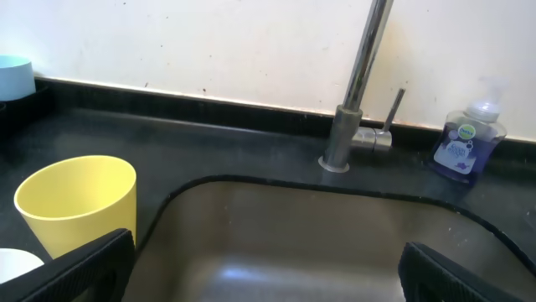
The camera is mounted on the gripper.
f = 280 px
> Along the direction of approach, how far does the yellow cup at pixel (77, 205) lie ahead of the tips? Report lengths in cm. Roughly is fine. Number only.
11
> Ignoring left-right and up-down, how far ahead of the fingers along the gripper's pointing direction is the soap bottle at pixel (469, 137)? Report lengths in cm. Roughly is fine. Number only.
30
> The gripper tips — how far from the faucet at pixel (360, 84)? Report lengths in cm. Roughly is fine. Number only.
31
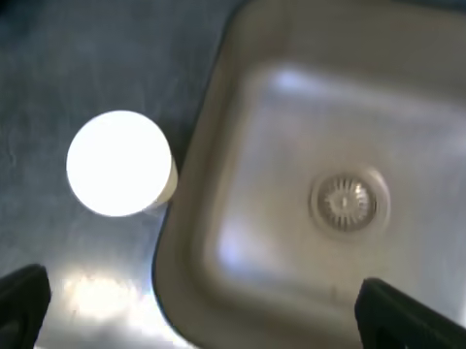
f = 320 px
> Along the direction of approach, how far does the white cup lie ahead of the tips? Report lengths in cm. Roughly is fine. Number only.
13
